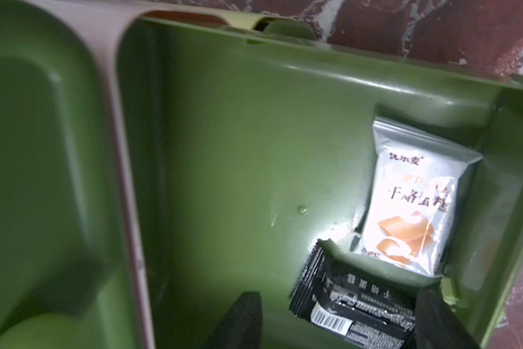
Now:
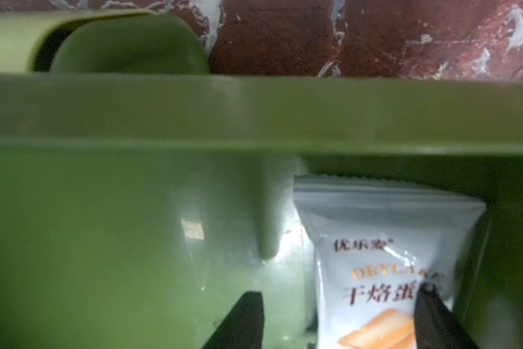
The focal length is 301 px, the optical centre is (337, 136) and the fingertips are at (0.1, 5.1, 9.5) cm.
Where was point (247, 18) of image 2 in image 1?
[348, 33]
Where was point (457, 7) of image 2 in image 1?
[485, 44]
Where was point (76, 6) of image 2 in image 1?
[243, 11]
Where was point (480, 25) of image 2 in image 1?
[500, 57]
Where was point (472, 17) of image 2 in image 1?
[495, 51]
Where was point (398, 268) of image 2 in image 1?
[424, 180]
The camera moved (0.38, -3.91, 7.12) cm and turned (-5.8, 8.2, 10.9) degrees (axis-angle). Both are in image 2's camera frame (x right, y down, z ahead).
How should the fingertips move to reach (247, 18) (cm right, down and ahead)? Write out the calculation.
Match in image 1: (348, 33)
Lens distortion: small
Without the rotation = (348, 33) rotated by (5.8, -8.2, -10.9) degrees = (281, 0)
Shift in x = 281 − 247 = 34 px
Pixels from centre = 281 − 337 = -56 px
Depth = (focal length × move right − pixels from centre × move ahead) ÷ shift = (301 × 0.38 − (-56) × 7.12) ÷ 34 = (114.38 − (-398.72)) ÷ 34 = 513.1 ÷ 34 = 15.1 cm
Right of the camera ≈ -4.5 cm
Down from the camera ≈ -5.5 cm
From the fingertips = (right, down, depth) − fingertips = (-4.5, -5.5, 15.1) − (0.1, 5.1, 9.5) = (-4.6, -10.6, 5.6) cm
Would closing now pinch that exact spot? no
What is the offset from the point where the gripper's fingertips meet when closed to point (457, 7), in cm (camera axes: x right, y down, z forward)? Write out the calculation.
Match in image 1: (485, 44)
Lens distortion: small
Without the rotation = (485, 44) rotated by (5.8, -8.2, -10.9) degrees = (418, -7)
Shift in x = 418 − 457 = -39 px
Pixels from centre = 418 − 337 = 81 px
Depth = (focal length × move right − pixels from centre × move ahead) ÷ shift = (301 × 0.38 − 81 × 7.12) ÷ (-39) = (114.38 − 576.72) ÷ (-39) = -462.34 ÷ (-39) = 11.9 cm
Right of the camera ≈ 4.8 cm
Down from the camera ≈ -4.7 cm
From the fingertips = (right, down, depth) − fingertips = (4.8, -4.7, 11.9) − (0.1, 5.1, 9.5) = (4.7, -9.8, 2.4) cm
Would closing now pinch that exact spot? no
